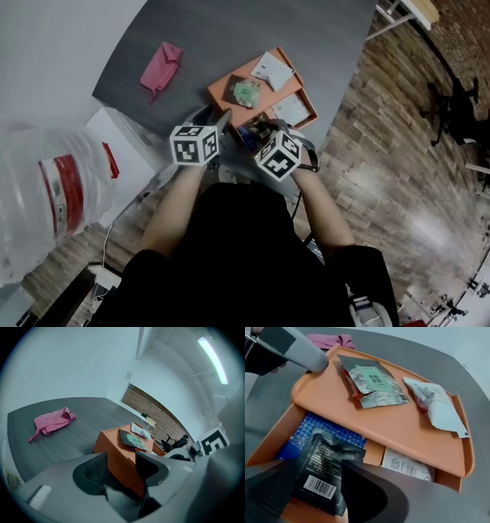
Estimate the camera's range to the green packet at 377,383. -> 13.6 cm
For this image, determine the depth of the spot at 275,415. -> 14.1 cm
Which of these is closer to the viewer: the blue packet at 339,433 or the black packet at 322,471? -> the black packet
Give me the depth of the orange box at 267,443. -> 8.2 cm
